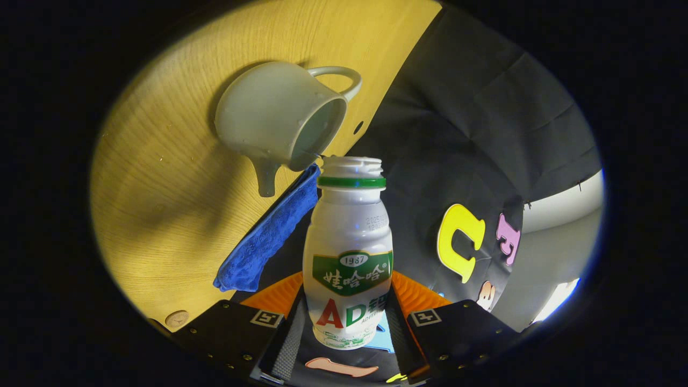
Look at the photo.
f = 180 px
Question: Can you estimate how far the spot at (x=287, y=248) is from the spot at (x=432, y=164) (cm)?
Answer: Best guess: 60.1 cm.

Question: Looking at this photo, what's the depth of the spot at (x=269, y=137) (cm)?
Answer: Somewhere near 7.4 cm.

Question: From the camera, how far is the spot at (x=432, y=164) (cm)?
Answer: Roughly 59.2 cm.

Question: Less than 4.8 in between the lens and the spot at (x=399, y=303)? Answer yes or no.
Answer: yes

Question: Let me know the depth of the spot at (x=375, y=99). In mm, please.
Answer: That's 454 mm.

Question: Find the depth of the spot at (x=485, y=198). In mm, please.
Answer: Close to 598 mm.

